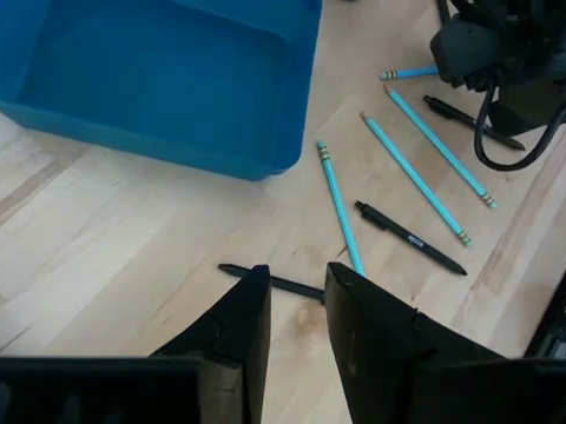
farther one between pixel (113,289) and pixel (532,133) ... pixel (532,133)
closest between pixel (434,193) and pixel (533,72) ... pixel (533,72)
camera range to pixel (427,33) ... 19 in
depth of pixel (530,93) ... 12 in
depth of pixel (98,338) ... 12 in
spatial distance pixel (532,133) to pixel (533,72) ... 10 in
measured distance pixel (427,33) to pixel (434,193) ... 8 in
